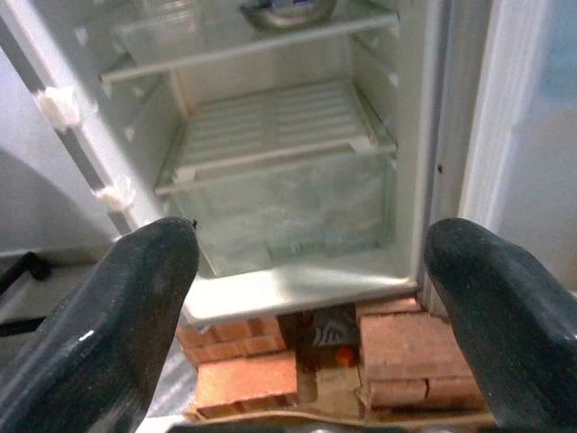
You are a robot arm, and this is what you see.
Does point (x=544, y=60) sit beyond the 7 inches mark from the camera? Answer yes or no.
Yes.

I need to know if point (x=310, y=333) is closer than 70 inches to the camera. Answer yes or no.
Yes.

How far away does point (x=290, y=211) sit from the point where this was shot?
24.6 inches.

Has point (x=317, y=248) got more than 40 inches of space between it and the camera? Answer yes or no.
No.

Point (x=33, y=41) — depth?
13.9 inches.

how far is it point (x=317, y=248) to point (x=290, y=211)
4.3 inches.

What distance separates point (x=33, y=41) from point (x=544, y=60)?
17.8 inches.

